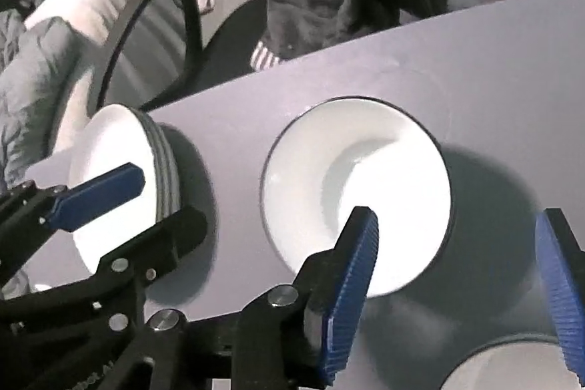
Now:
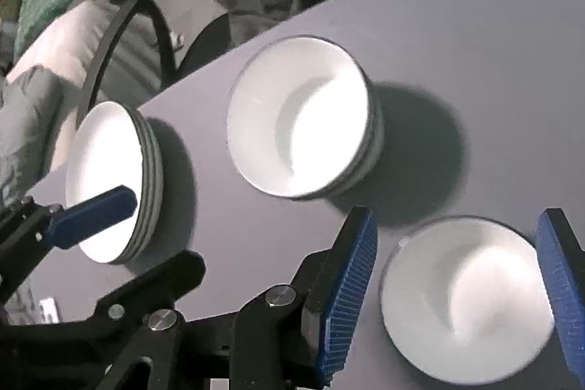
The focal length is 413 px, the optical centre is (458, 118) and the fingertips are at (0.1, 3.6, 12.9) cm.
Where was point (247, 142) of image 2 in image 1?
[286, 207]
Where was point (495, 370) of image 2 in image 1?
out of view
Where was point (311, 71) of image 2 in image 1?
[369, 131]
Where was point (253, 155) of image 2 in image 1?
[293, 223]
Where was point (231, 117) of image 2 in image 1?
[268, 176]
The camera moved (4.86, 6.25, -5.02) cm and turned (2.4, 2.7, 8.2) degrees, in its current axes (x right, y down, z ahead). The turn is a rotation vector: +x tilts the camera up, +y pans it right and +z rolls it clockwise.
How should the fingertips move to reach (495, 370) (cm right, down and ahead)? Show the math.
In image 1: out of view, so can't triangulate
Depth by eye ~ 22.4 cm
Right of the camera ~ 2.3 cm
Down from the camera ~ 15.8 cm
Offset = (right, down, depth) - fingertips = (2.3, 15.8, 22.4) - (0.1, 3.6, 12.9) = (2.2, 12.2, 9.5) cm
Between the fingers? no
